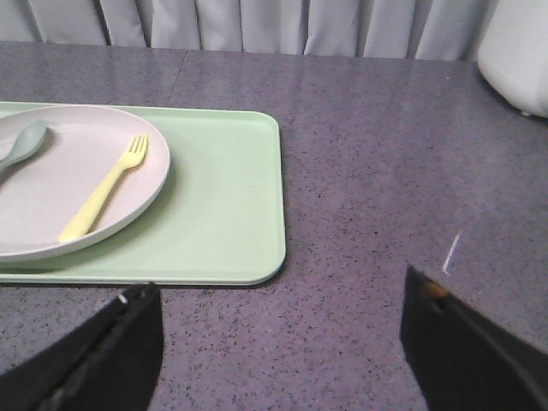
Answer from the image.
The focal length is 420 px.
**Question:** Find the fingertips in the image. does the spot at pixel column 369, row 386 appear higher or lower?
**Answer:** Lower.

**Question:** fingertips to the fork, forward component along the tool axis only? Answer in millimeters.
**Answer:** 241 mm.

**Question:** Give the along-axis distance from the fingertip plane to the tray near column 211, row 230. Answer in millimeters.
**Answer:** 248 mm.

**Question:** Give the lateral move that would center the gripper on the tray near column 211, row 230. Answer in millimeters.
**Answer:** Left by 59 mm.

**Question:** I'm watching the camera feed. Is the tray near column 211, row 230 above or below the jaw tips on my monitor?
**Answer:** Above.

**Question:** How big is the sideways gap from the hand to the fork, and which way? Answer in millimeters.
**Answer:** Left by 174 mm.

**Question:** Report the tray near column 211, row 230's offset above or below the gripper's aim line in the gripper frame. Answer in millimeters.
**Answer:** Down by 93 mm.

